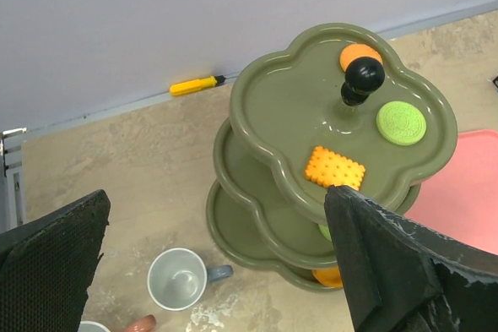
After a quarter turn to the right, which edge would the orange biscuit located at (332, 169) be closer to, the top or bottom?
Bottom
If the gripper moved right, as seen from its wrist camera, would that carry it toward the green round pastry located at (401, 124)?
Yes
